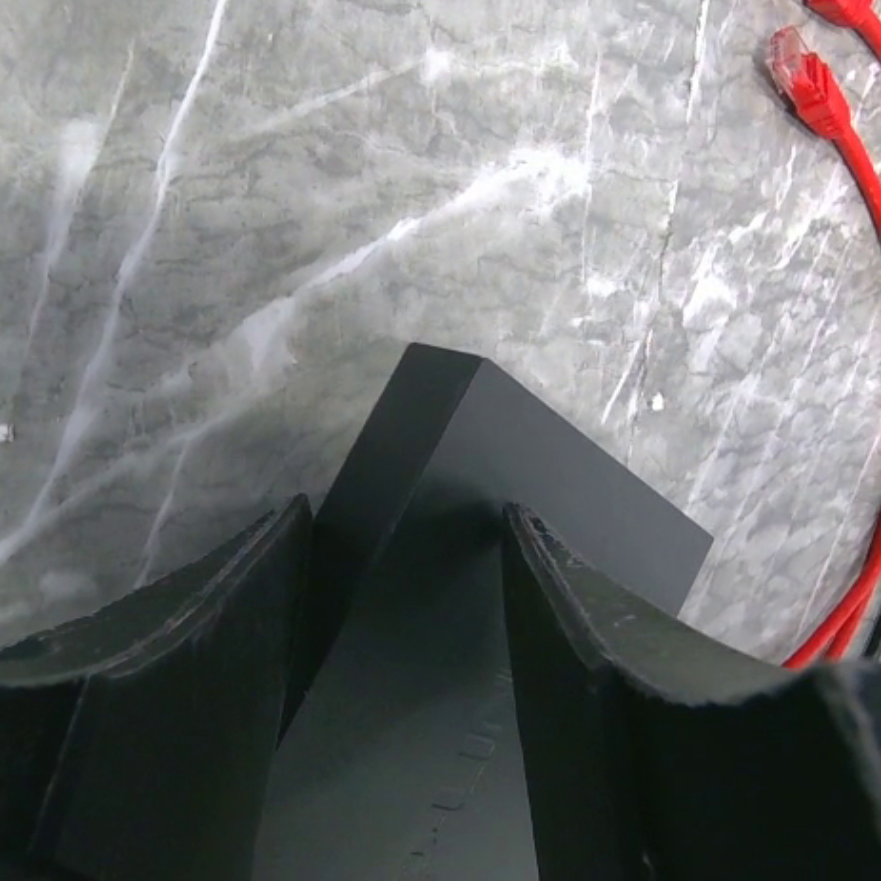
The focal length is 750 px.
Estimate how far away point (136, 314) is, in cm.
12.7
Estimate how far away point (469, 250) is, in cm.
16.4
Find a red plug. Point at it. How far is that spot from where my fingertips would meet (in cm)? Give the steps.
Where the fingertips would meet: at (399, 518), depth: about 14.9 cm
Red plug: at (802, 73), depth: about 20.8 cm
Forward = object depth - fingertip depth = 20.8 - 14.9 = 5.9 cm
Right of the fingertips: about 11.1 cm
Down from the fingertips: about -11.8 cm
Total distance = sqrt(forward^2 + right^2 + down^2) = sqrt(5.9^2 + 11.1^2 + (-11.8)^2) = 17.2 cm
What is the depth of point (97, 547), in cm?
13.1
